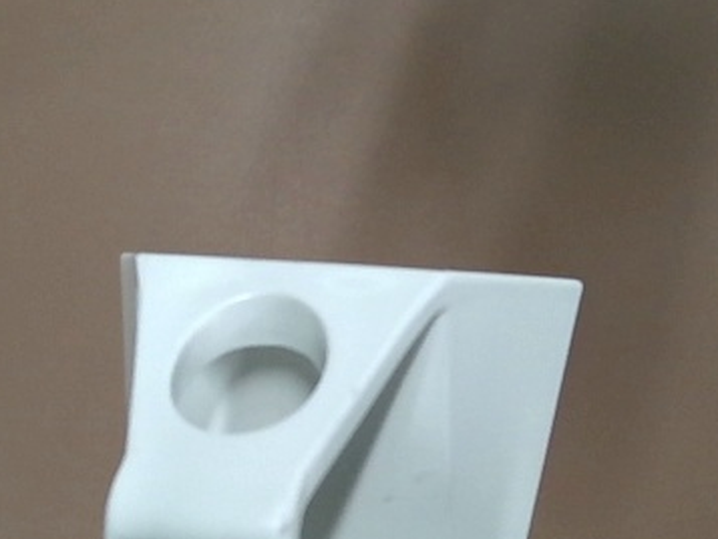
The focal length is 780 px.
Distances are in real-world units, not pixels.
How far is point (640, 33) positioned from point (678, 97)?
0.195ft

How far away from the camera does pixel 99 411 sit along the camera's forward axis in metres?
0.539

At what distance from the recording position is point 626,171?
1.992 feet

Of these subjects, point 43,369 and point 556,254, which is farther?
point 556,254

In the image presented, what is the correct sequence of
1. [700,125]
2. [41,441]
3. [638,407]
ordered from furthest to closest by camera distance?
[700,125] > [638,407] > [41,441]

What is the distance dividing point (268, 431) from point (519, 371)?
49mm

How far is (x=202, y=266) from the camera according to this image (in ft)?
0.378

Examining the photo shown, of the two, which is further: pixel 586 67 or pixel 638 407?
pixel 586 67

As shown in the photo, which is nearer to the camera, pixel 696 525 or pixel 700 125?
pixel 696 525

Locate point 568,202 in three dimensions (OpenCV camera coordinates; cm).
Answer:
(15.9, -5.0, 59.8)

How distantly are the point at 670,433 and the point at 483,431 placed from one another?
0.500 meters

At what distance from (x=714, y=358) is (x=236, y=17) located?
443 millimetres

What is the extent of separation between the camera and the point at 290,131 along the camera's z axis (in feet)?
1.940

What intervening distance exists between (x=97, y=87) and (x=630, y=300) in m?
0.425

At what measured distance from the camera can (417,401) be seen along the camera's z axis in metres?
0.118

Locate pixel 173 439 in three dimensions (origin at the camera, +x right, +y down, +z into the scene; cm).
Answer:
(-2.3, 2.1, 9.6)

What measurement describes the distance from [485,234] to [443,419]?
18.73 inches

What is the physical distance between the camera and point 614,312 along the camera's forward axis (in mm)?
584

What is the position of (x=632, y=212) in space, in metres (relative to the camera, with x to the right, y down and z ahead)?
(0.210, -0.043, 0.601)

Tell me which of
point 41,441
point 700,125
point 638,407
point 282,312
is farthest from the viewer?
point 700,125

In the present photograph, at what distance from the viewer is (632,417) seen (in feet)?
1.865

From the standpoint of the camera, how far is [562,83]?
0.618 m

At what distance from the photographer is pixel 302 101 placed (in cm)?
59.7
